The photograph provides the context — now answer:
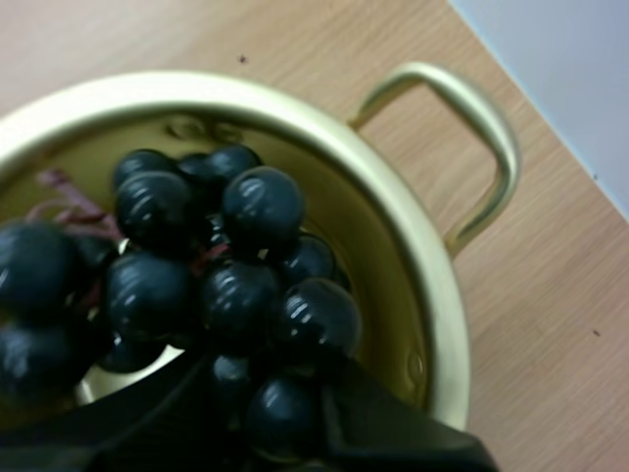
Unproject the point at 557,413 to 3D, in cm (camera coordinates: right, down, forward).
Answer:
(11.4, 8.2, 17.8)

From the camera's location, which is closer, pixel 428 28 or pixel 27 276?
pixel 27 276

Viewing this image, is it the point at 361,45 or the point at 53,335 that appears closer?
the point at 53,335

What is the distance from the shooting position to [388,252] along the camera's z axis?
0.366ft

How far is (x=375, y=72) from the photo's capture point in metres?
0.202

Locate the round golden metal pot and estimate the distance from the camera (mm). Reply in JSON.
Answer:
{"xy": [425, 296], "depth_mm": 105}

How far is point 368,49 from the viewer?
0.669 feet

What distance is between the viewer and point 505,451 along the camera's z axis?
173mm

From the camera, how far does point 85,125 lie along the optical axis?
0.365 ft

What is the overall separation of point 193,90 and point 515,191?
165mm

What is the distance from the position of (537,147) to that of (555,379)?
0.118m

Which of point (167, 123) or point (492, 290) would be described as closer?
point (167, 123)

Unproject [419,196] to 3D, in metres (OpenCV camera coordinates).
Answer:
(0.051, -0.022, 0.192)

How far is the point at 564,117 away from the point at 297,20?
6.04 inches

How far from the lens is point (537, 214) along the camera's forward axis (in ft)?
0.642

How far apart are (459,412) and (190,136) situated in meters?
0.111

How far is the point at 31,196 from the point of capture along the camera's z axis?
11.0cm

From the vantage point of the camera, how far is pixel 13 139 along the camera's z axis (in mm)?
106
